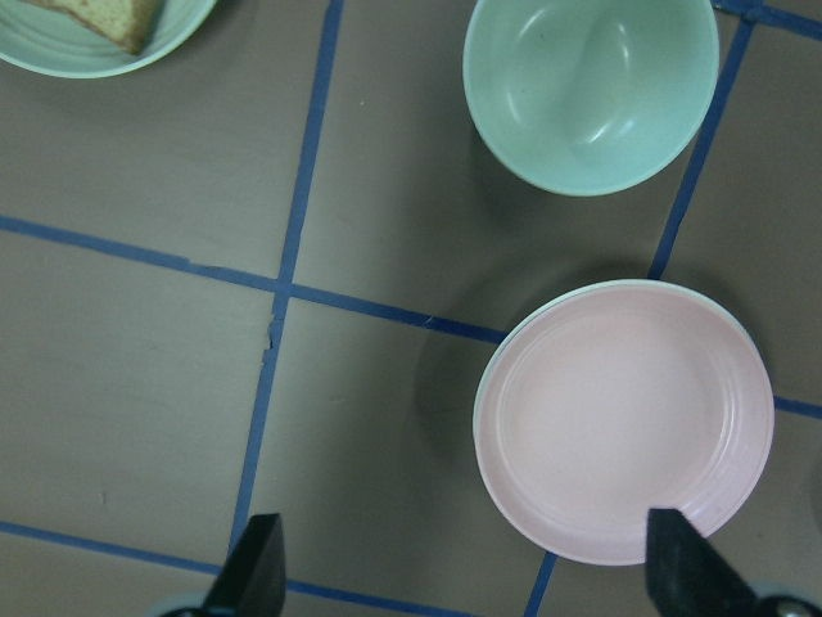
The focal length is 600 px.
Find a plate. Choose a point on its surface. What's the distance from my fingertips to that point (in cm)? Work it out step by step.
Where the fingertips would meet: at (460, 524), depth ≈ 16.0 cm
Plate: at (623, 404), depth ≈ 42.4 cm
Ahead = object depth − fingertip depth = 42.4 − 16.0 = 26.4 cm
Right of the fingertips ≈ 13.6 cm
Down from the fingertips ≈ 0.9 cm
Total distance = √(ahead² + right² + down²) = √(26.4² + 13.6² + 0.9²) = 29.7 cm
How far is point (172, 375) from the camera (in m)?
0.423
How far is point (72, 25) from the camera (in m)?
0.352
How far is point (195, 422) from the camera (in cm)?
43.3
